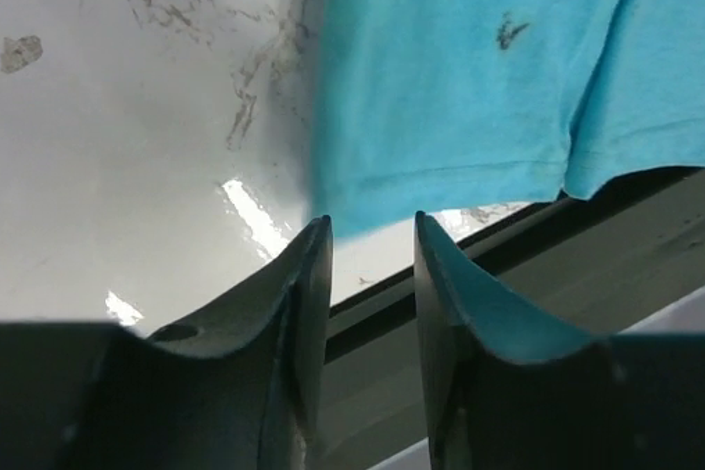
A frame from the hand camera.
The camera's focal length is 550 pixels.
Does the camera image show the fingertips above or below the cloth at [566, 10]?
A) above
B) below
B

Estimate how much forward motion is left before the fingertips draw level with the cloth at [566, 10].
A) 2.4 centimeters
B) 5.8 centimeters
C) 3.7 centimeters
B

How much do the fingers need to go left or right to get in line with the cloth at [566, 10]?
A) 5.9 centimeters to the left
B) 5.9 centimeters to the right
B

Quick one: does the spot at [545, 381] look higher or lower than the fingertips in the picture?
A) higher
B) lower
B

